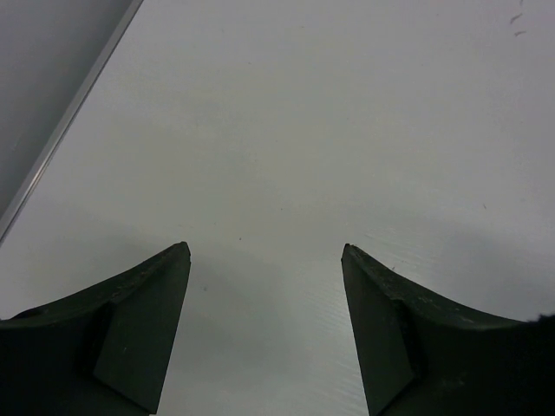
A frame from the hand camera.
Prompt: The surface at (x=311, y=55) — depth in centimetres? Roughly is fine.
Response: 32 cm

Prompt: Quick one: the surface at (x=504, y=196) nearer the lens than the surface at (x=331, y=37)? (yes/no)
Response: Yes

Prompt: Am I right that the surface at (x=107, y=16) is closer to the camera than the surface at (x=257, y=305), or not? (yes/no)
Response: No

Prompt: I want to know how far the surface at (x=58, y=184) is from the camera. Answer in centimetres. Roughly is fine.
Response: 29 cm

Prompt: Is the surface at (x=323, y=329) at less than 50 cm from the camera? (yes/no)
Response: Yes

